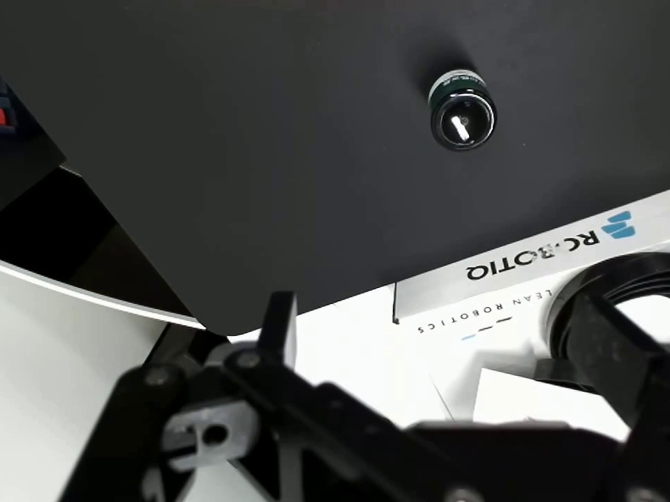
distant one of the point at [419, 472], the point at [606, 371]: The point at [606, 371].
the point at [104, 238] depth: 140.0 centimetres.
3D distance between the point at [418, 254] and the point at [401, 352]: 17.4 centimetres.
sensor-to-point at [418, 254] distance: 72.0 centimetres.
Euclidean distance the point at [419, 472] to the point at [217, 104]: 62.3 centimetres.
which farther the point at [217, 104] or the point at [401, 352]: The point at [401, 352].
